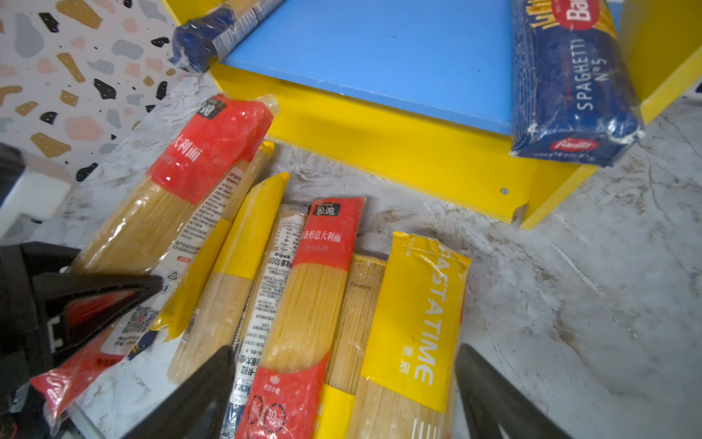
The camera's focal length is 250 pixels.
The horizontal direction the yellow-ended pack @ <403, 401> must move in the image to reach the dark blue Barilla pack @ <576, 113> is right.
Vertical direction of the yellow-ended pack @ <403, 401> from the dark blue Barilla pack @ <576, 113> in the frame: down
